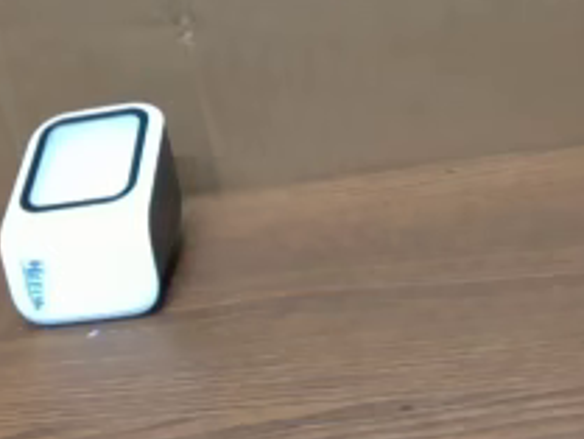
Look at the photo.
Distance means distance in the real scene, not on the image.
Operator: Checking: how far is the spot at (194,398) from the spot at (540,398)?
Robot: Around 16.3 centimeters
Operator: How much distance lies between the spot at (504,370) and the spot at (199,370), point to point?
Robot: Around 15.2 centimeters
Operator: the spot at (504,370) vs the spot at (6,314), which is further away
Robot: The spot at (6,314)
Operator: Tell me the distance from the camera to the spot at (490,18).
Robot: Around 59.6 centimeters
